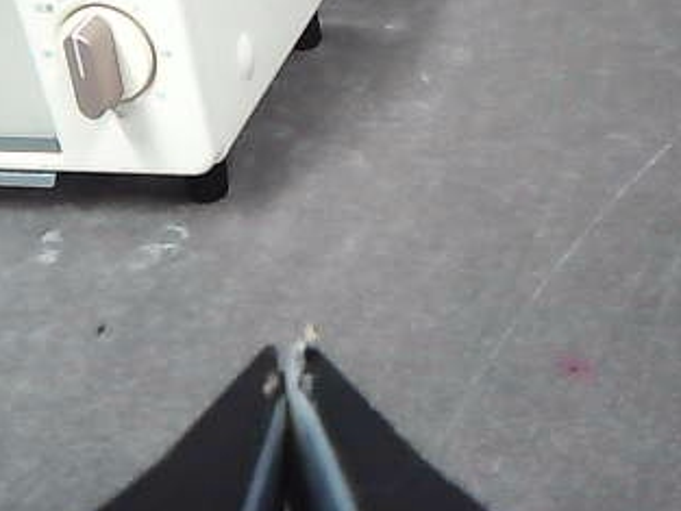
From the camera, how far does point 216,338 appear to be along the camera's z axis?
1.085 feet

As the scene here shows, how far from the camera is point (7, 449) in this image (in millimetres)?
299

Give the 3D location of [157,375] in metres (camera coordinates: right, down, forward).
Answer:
(-0.059, 0.039, 0.319)

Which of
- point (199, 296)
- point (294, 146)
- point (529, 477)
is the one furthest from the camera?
point (294, 146)

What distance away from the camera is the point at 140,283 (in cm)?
35.9

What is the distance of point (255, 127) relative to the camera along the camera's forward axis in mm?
445

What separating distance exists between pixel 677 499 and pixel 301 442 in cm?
18.1

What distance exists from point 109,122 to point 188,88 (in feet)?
0.115

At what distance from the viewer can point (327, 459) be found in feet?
0.323

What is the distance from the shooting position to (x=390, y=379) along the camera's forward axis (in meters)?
0.306

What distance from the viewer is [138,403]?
30.9 cm

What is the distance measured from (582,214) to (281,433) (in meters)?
0.272

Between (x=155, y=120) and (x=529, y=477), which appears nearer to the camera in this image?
(x=529, y=477)

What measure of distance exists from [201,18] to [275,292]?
10.0 centimetres

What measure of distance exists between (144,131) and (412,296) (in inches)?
4.52

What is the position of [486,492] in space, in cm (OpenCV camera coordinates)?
(3.8, 6.3, 26.9)

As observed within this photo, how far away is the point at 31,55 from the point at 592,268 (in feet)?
0.698

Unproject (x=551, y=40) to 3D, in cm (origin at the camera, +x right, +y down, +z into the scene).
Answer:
(10.4, -10.6, 48.2)

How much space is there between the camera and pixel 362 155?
0.415 m

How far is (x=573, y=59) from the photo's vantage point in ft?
1.524

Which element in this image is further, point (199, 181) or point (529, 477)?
point (199, 181)

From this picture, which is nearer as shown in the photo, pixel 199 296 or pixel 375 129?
pixel 199 296

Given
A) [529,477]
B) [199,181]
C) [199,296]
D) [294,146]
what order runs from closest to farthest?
[529,477], [199,296], [199,181], [294,146]
